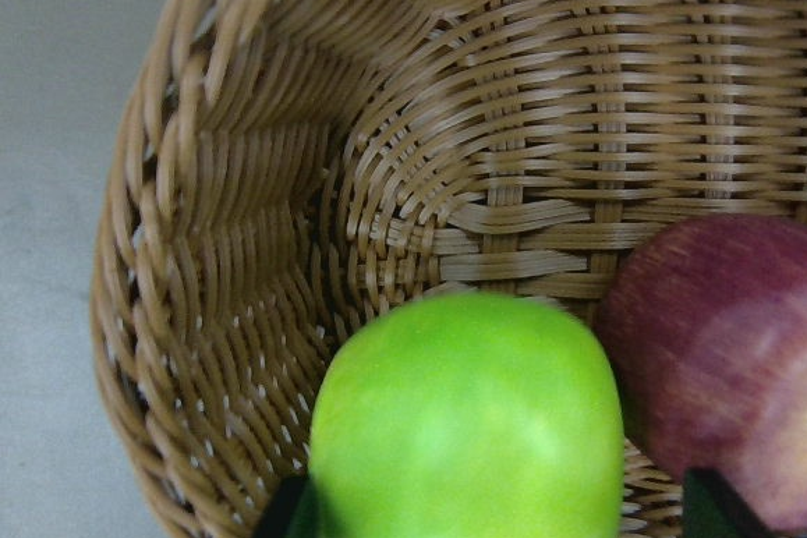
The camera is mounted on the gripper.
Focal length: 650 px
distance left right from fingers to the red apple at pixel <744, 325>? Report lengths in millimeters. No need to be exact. 55 right
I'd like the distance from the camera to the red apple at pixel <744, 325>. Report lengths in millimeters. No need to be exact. 146
